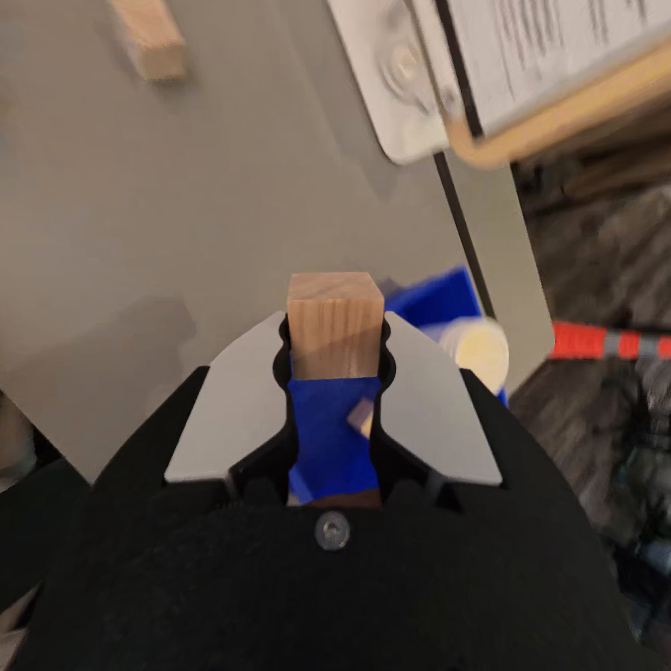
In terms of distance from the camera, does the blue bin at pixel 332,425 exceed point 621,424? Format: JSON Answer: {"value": false}
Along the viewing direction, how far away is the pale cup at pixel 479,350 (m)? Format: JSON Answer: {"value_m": 0.31}
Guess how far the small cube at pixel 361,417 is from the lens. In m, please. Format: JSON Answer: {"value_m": 0.37}
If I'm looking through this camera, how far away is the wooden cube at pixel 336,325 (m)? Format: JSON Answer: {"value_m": 0.12}
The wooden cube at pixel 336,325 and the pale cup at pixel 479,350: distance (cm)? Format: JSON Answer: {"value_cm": 25}
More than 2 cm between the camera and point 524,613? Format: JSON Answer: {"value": true}
